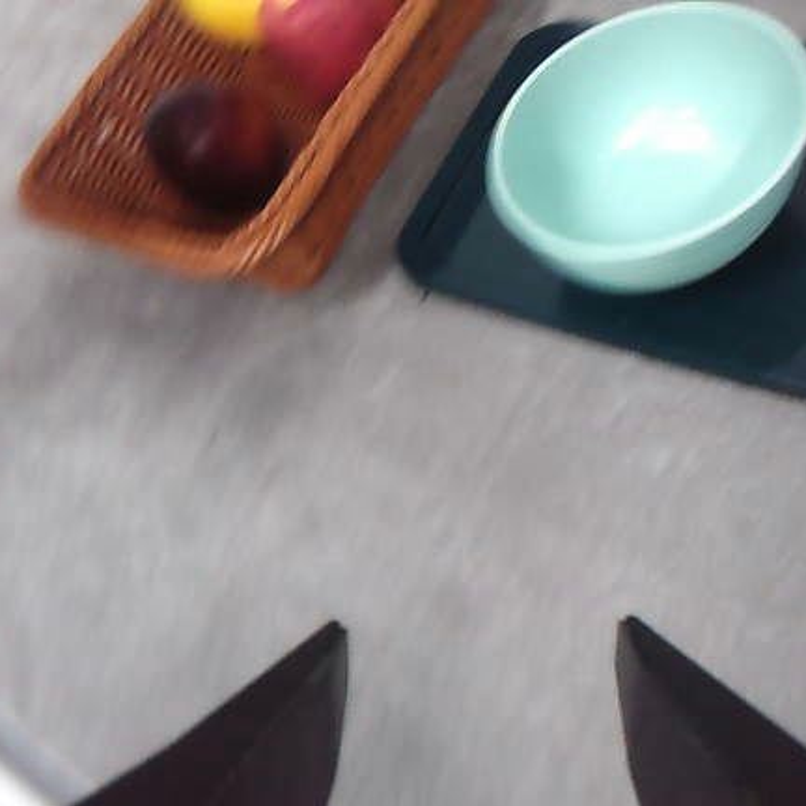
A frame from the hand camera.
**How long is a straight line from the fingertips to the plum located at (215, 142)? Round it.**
Looks like 36 centimetres.

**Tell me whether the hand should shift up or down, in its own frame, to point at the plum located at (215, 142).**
You'd move up.

